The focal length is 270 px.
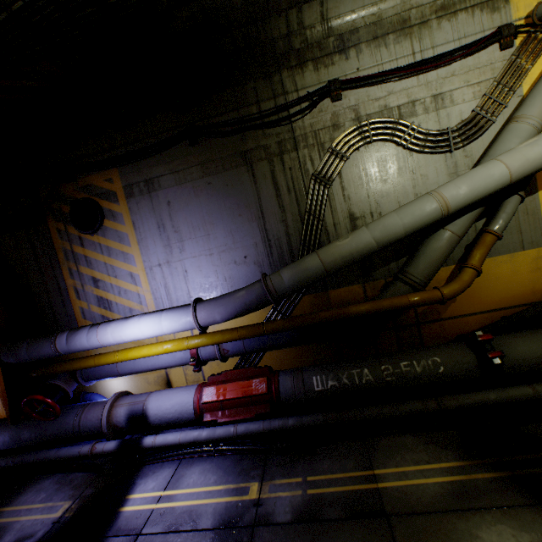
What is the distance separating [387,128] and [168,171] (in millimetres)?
4549

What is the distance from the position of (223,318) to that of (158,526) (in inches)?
111

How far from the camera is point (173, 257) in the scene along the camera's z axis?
20.0ft

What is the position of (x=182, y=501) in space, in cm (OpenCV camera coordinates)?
(-121, 316, 371)

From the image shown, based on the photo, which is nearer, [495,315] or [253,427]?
[253,427]

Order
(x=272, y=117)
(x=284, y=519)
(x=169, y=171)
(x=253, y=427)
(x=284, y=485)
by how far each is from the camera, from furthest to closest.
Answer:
(x=169, y=171), (x=272, y=117), (x=253, y=427), (x=284, y=485), (x=284, y=519)

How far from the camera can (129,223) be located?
20.1 feet

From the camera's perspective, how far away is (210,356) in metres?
5.44

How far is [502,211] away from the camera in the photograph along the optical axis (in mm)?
4566

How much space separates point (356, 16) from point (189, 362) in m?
7.27

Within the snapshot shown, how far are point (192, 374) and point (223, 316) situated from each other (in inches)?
96.2

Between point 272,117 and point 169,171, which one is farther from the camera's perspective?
point 169,171

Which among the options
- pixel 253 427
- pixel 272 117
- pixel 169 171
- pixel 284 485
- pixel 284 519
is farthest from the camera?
pixel 169 171

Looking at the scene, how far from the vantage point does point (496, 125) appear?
4988 mm

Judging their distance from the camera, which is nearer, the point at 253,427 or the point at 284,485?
the point at 284,485

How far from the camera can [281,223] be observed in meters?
5.69

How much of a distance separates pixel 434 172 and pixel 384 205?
3.54 ft

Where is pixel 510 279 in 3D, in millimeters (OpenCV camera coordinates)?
(4631, 172, 5246)

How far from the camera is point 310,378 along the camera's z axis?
4.80 m

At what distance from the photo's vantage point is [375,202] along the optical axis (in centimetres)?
541

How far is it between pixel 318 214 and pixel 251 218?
1400 millimetres

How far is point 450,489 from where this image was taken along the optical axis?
10.0 feet

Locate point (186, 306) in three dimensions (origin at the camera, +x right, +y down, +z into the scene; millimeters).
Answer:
(-1552, 663, 4992)
